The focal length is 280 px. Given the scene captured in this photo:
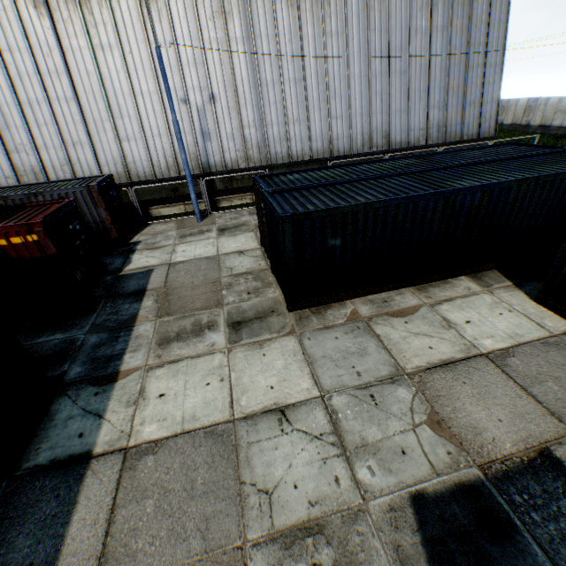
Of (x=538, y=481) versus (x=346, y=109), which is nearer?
(x=538, y=481)

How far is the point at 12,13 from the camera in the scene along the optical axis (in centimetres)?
1405

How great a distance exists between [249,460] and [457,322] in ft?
20.5

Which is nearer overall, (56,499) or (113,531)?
(113,531)

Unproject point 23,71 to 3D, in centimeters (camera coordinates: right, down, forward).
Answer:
(-1355, -1106, 1477)

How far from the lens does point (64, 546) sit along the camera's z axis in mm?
4238

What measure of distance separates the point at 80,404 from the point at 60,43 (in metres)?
18.7

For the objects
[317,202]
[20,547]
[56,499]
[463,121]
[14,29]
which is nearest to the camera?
[20,547]

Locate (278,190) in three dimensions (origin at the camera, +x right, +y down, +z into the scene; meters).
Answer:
(-0.16, -2.96, 9.08)

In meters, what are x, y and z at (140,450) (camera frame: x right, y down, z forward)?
(-2.71, 3.18, 5.36)

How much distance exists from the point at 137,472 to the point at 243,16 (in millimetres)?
21455

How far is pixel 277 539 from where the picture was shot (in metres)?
4.11

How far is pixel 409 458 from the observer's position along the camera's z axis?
16.0 ft

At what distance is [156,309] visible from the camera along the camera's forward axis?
30.3 feet

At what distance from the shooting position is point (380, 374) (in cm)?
639

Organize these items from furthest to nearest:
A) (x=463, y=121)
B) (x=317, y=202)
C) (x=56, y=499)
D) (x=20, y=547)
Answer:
(x=463, y=121), (x=317, y=202), (x=56, y=499), (x=20, y=547)

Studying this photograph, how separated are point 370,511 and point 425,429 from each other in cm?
181

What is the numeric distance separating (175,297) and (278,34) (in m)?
16.9

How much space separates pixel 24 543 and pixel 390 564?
5.40 m

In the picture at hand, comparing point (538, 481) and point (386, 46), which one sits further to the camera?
point (386, 46)

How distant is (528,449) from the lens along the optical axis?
4.85 meters

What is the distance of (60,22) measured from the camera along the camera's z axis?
47.6ft

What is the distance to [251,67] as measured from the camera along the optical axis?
16797 mm
